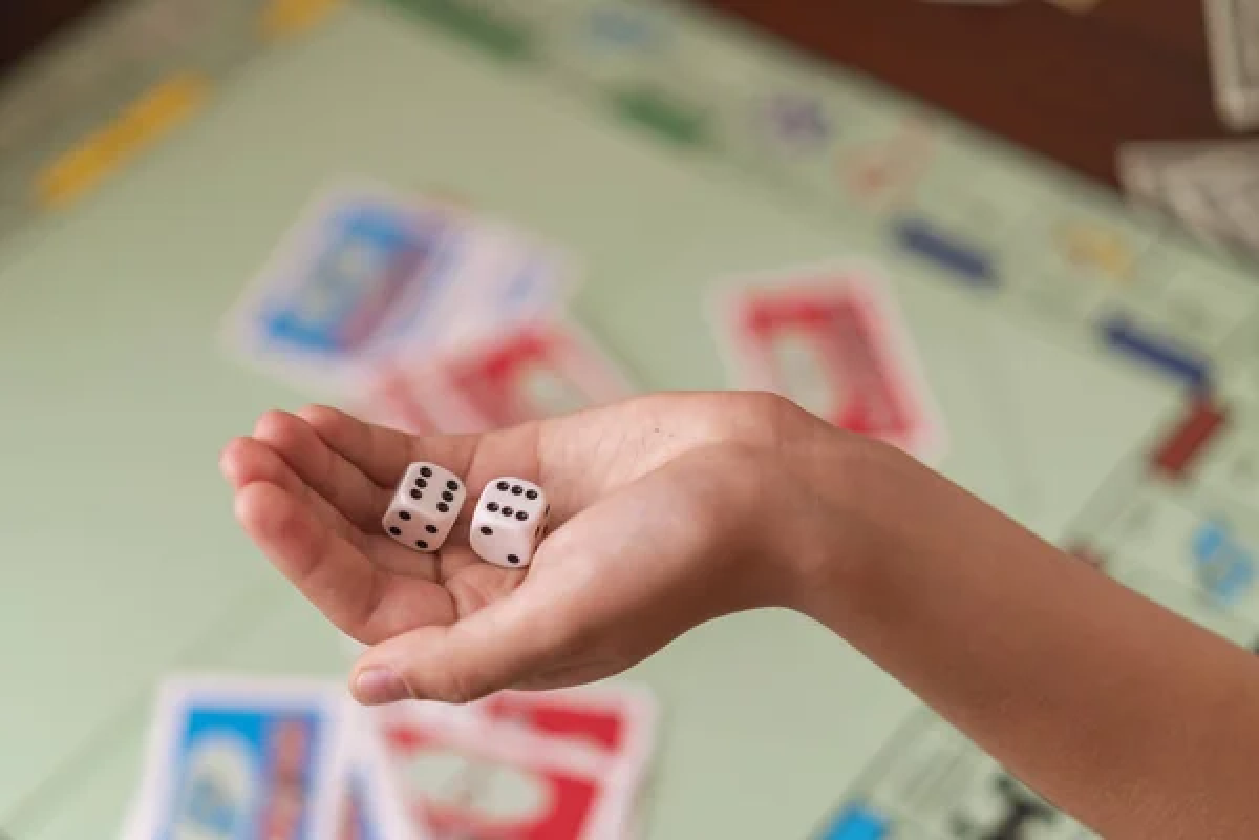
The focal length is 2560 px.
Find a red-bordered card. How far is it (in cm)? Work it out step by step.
Position in the image: (831, 353)
Edges: (724, 286), (943, 425)
Size in the image = sqrt((943 - 724)^2 + (425 - 286)^2) = 259 px
Actual size: about 7.1 cm
Distance from the camera = focal length * actual size / size in the image = 2560 * 7.1 / 259 = 70.2 cm
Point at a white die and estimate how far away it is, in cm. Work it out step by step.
Position in the image: (424, 507)
Edges: (403, 544), (445, 469)
Size in the image = sqrt((445 - 403)^2 + (544 - 469)^2) = 86 px
Actual size: about 1.8 cm
Distance from the camera = focal length * actual size / size in the image = 2560 * 1.8 / 86 = 53.6 cm
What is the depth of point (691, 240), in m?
0.733
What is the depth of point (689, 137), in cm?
75.8
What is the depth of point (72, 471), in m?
0.676
